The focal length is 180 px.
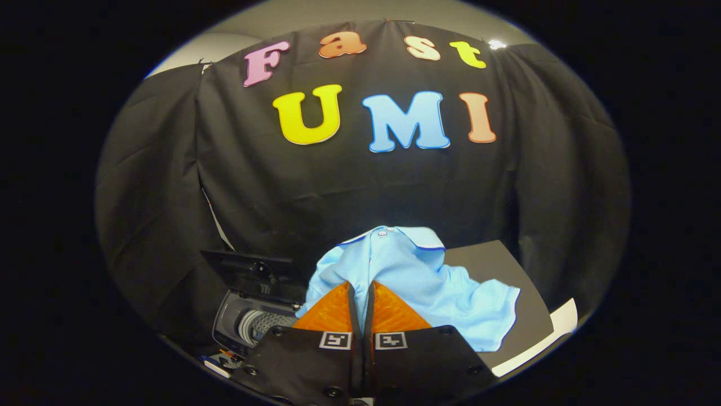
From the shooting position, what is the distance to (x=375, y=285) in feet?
0.409

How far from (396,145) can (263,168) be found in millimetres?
639

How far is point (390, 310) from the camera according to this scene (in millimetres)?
92

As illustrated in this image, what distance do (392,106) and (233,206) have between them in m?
0.944

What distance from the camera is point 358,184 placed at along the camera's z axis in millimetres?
849

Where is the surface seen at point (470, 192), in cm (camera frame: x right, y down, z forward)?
(53.6, -10.5, 83.2)

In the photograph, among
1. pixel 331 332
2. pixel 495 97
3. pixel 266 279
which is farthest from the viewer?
pixel 495 97

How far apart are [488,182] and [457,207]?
0.770 ft

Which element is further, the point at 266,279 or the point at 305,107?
the point at 305,107

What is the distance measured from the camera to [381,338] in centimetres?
6.1

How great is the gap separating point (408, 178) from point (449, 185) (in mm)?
212

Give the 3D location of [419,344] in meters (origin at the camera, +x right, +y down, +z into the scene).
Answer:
(0.022, 0.064, 0.055)

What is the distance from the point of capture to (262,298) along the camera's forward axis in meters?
0.462

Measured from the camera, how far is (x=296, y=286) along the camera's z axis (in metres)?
0.411

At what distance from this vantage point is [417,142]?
750 mm

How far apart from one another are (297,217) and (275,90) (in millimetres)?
756

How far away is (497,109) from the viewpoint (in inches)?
24.35

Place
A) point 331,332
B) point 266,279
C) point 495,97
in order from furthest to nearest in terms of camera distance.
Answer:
point 495,97 → point 266,279 → point 331,332

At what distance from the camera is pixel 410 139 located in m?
0.747

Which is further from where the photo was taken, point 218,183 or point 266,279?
point 218,183

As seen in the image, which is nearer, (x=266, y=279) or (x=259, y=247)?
(x=266, y=279)

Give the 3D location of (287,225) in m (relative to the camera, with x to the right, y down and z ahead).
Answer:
(-0.400, 0.086, 0.883)

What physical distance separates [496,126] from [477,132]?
0.472 ft
